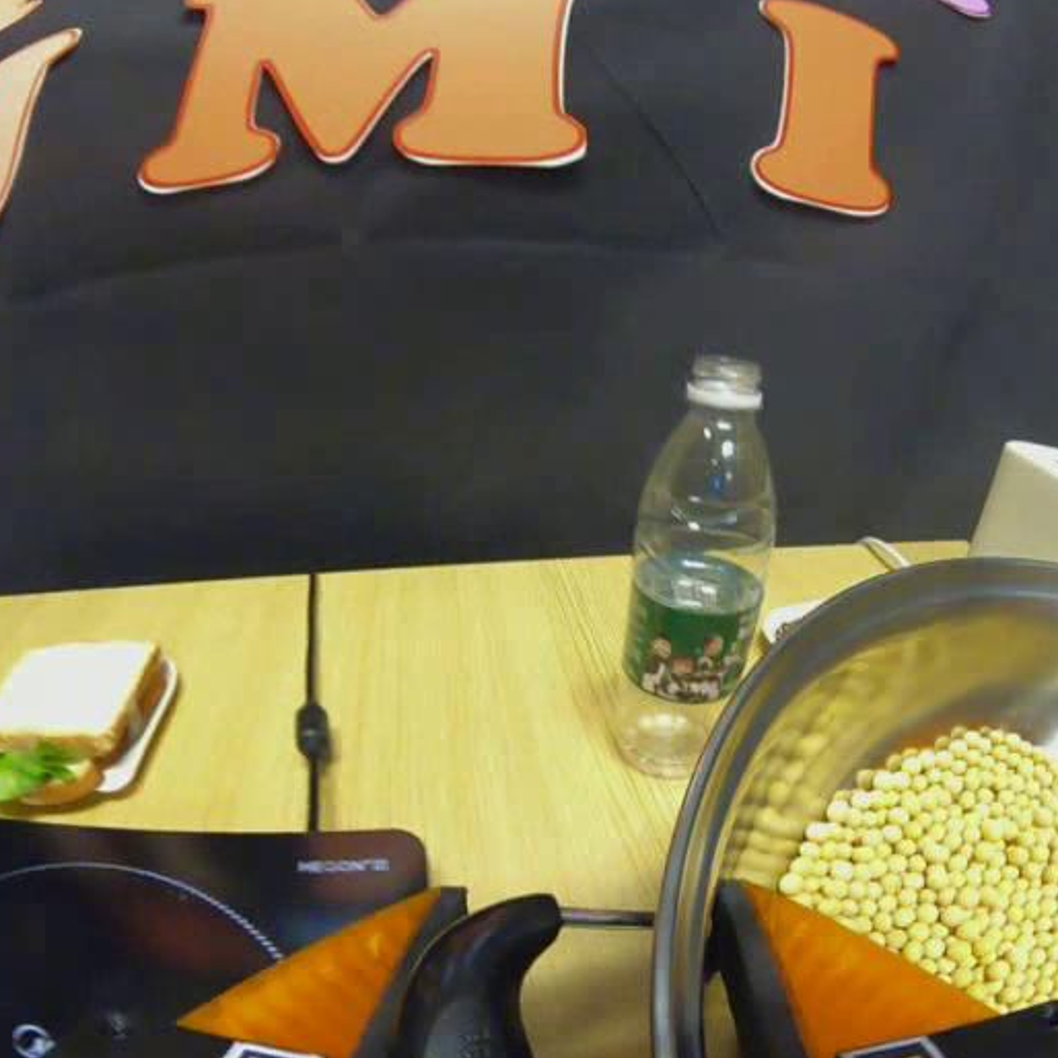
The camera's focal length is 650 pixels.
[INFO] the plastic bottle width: 59mm
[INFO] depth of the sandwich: 255mm
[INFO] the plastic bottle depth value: 269mm
